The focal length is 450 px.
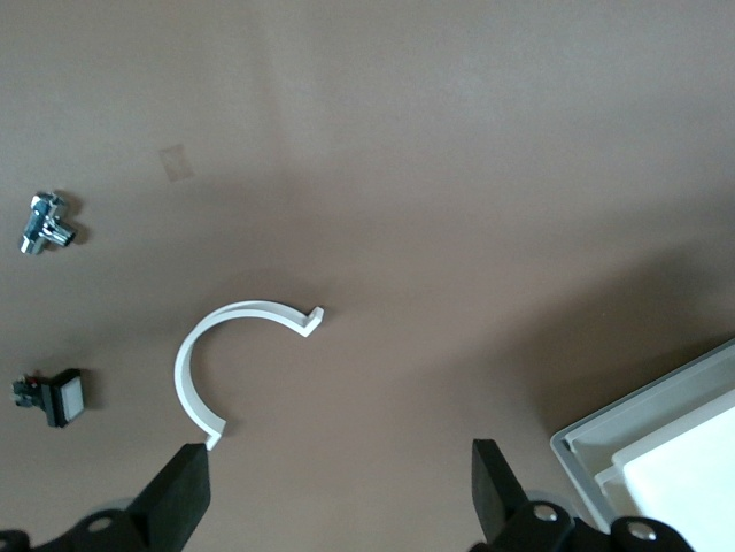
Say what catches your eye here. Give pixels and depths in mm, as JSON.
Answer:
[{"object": "curved bracket", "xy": [184, 367], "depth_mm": 448}, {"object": "metal fitting", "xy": [46, 222], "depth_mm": 393}]

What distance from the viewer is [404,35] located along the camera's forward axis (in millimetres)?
378

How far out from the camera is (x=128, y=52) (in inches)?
14.48

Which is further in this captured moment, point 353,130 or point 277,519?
point 277,519

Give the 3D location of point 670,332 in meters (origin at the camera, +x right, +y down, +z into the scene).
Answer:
(0.333, 0.058, 0.491)

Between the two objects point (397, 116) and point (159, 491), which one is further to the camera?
point (397, 116)

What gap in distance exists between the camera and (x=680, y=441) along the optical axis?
267 millimetres

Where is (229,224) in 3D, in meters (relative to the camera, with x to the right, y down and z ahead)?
(-0.134, -0.053, 0.419)

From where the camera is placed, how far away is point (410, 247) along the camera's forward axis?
439mm

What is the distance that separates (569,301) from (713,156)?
0.635 feet

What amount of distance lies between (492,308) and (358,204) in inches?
6.98

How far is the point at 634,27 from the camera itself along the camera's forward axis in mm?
389

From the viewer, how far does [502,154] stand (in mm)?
416

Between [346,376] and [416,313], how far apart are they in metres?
0.103

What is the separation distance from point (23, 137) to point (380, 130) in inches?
12.23

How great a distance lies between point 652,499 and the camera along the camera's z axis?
0.280m

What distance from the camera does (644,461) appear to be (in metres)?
0.272
